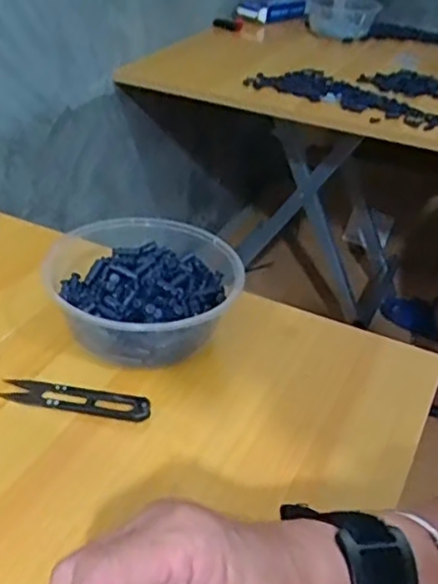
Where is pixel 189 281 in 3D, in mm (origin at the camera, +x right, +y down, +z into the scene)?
(-22, -7, 475)

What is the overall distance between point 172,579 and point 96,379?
0.770 ft

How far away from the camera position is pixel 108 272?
47.9 centimetres

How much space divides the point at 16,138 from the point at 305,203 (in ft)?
1.500

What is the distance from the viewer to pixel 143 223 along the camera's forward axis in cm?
49.7

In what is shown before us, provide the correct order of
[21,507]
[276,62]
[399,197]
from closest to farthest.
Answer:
[21,507] < [276,62] < [399,197]

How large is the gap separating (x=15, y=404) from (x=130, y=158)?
2.249ft

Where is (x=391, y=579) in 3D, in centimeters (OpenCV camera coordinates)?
(6.9, 11.5, 25.7)

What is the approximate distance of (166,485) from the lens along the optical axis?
1.215ft

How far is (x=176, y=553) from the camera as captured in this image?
0.214 metres

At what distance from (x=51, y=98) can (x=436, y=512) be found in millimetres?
703

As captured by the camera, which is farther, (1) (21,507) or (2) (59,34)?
(2) (59,34)

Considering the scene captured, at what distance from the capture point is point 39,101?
82.1 centimetres

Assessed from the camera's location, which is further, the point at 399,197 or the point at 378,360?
the point at 399,197

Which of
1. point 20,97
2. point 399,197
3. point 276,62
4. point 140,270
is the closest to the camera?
point 140,270

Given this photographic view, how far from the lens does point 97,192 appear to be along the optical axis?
0.983m

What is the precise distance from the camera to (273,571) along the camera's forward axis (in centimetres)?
22.8

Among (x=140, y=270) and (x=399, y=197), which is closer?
(x=140, y=270)

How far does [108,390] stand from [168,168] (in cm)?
76.5

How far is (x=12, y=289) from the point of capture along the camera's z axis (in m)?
0.510

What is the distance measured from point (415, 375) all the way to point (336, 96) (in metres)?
0.471

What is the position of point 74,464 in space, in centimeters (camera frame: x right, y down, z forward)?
(-8.5, 10.2, 37.2)

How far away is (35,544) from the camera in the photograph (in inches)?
12.79
